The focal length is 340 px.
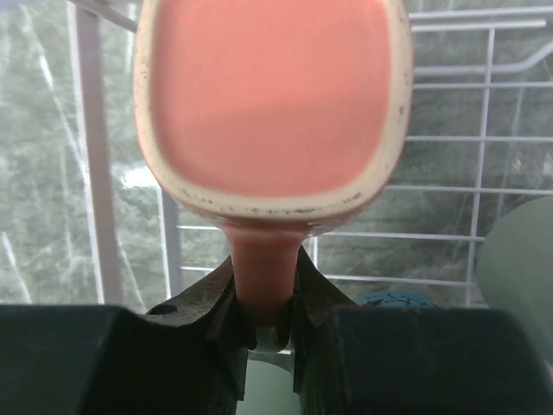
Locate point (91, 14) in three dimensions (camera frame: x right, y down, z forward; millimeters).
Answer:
(-75, -75, 131)

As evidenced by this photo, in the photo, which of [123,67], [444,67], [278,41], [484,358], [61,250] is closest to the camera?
[484,358]

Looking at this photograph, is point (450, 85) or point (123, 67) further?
point (123, 67)

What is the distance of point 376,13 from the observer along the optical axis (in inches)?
2.84

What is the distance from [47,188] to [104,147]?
17.2cm

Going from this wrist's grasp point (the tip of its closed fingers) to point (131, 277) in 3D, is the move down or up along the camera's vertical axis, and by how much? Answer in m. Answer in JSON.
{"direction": "down", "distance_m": 0.040}

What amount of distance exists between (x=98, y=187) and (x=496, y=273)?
0.627 ft

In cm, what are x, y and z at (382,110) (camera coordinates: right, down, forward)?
(2.1, -2.1, 7.3)

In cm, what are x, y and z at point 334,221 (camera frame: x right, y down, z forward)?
(1.2, 0.4, 7.8)

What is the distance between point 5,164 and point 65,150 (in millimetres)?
58

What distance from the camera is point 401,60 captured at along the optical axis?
0.072m

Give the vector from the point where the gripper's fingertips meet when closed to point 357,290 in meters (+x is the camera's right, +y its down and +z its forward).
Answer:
(0.059, 0.042, 0.093)

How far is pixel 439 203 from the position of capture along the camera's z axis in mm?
222

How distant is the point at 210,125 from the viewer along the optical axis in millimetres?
75

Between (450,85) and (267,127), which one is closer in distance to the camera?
(267,127)

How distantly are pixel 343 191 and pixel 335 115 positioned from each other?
0.65 inches

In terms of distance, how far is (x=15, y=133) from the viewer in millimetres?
266

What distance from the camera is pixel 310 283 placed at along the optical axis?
0.315ft

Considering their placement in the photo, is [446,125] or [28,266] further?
[28,266]

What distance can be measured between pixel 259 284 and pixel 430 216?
0.561 ft

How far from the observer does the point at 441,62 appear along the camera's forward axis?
20.6 centimetres

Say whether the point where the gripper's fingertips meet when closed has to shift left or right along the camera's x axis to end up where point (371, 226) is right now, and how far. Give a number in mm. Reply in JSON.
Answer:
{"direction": "right", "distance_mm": 66}

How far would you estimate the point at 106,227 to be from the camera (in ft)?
0.483

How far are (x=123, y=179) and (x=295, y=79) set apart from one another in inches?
8.74

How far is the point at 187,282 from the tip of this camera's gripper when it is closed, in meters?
0.141

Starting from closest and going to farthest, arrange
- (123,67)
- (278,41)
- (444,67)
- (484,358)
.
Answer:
(484,358), (278,41), (444,67), (123,67)

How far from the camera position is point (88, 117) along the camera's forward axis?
0.438 feet
